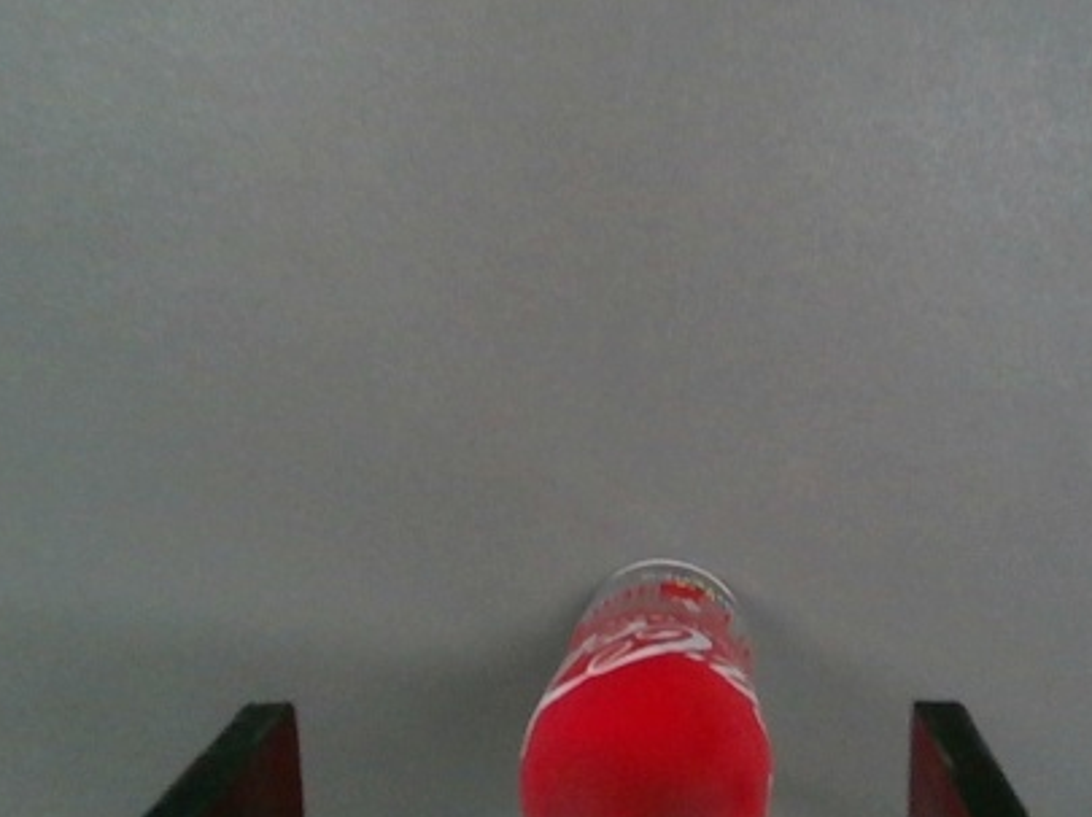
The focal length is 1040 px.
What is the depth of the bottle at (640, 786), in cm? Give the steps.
Actual size: about 4.8 cm
Opposite edges: (521, 785), (769, 788)
Size in the image = sqrt((769 - 521)^2 + (788 - 785)^2) = 248 px
Depth = focal length * actual size / size in the image = 1040 * 4.8 / 248 = 20.1 cm
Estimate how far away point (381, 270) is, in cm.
32.9
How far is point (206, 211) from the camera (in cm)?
33.2
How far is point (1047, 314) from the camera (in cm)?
32.2
